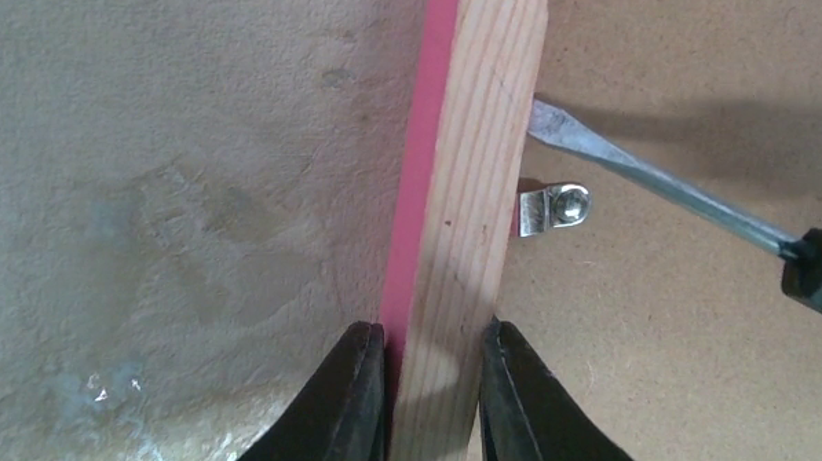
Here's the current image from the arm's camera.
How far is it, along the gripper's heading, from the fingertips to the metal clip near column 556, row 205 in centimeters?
1.2 centimetres
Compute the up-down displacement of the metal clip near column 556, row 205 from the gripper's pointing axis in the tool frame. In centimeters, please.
2.3 centimetres up
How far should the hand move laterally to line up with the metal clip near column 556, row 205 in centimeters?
2.2 centimetres right
